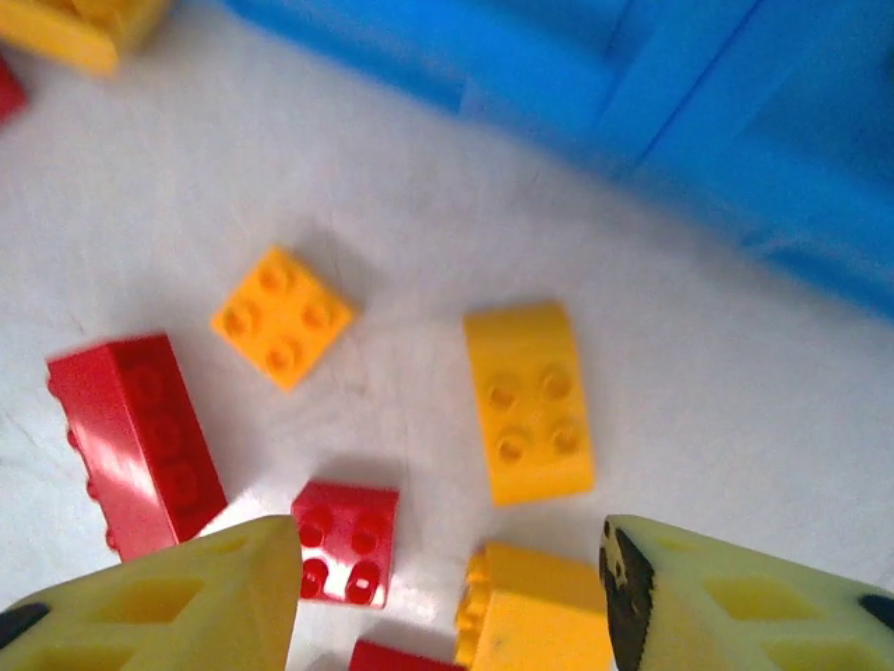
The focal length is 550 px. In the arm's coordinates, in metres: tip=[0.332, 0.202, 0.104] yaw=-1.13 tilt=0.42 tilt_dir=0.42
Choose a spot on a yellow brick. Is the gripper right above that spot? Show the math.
Yellow brick: pixel (538, 621)
Spot straight below the gripper: (446, 432)
Offset right in the picture ≈ 0.026 m
Offset up in the picture ≈ -0.049 m
Picture right, in the arm's axes = (cos(yaw), sin(yaw)) = (cos(-1.13), sin(-1.13)) = (0.427, -0.904)
Picture up, in the arm's axes = (-sin(yaw), cos(yaw)) = (0.904, 0.427)
Move = offset right × picture right + offset up × picture up = 0.026 × (0.427, -0.904) + (-0.049) × (0.904, 0.427) = (-0.033, -0.044) m
Goal = tip + move = (0.332, 0.202) + (-0.033, -0.044) = (0.299, 0.158) m
Length of the move = √((-0.033)² + (-0.044)²) = 0.055 m
Lined up (within 0.02 m)? 0.055 ≥ 0.02, so no
